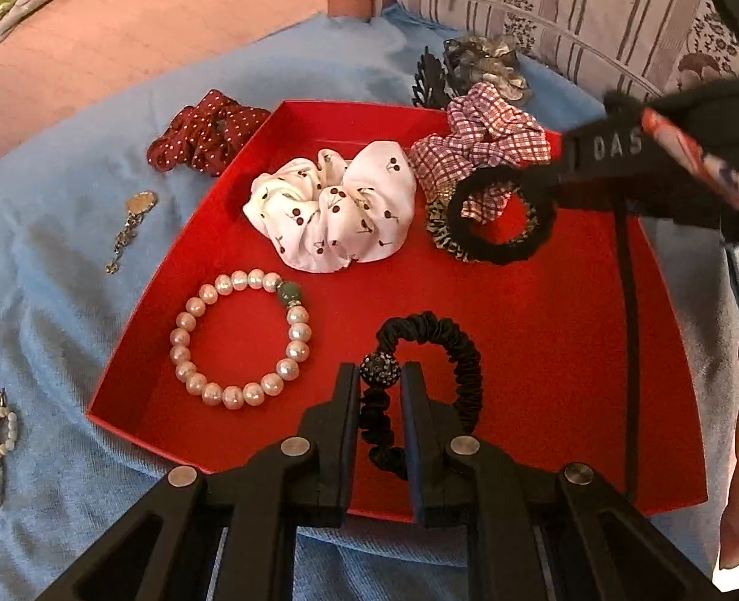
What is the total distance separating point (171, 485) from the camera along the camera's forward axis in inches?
2.53

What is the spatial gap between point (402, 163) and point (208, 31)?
457 mm

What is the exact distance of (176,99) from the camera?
31.2 cm

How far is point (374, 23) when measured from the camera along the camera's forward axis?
455 millimetres

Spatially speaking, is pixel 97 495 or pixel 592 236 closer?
pixel 97 495

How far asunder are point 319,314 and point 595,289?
5.88 inches

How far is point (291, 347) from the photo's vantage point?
153mm

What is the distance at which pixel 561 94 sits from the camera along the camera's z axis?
300mm

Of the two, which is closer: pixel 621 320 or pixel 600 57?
pixel 621 320

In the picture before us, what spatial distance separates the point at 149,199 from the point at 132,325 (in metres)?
0.135

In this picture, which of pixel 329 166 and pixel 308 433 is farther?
pixel 329 166

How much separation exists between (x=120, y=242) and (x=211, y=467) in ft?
0.525

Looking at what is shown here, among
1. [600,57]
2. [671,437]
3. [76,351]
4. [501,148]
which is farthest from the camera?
[600,57]

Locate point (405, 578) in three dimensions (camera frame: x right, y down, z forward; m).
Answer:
(0.012, 0.103, 0.107)

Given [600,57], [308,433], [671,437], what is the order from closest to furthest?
[308,433] → [671,437] → [600,57]

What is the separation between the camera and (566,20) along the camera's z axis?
0.296m

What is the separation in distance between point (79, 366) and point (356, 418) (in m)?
0.156

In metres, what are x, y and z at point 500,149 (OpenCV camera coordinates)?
(0.076, -0.087, 0.193)

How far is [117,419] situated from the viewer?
120 millimetres

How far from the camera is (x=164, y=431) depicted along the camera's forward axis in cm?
13.4

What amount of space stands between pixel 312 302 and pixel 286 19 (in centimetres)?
51.4

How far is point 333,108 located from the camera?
9.27 inches

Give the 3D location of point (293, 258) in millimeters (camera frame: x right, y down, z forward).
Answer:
(-37, -20, 177)
